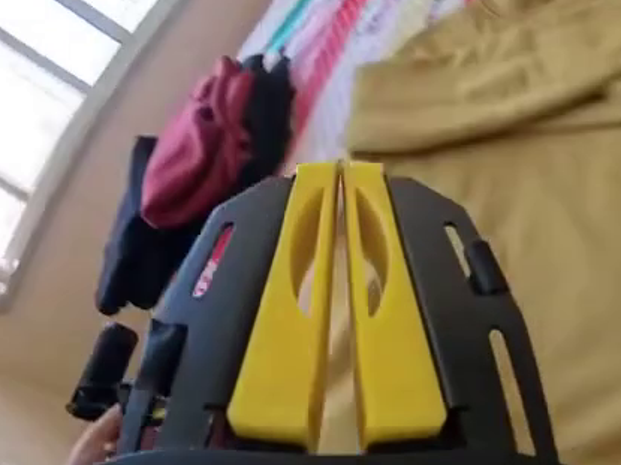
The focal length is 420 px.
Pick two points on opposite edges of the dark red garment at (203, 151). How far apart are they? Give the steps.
Real span: about 31.3 cm
Edge pixels: (168, 228), (242, 68)
Apparent span = sqrt((242 - 168)^2 + (228 - 68)^2) = 176 px
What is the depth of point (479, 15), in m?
0.474
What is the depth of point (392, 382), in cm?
6.5
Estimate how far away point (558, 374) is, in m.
0.222
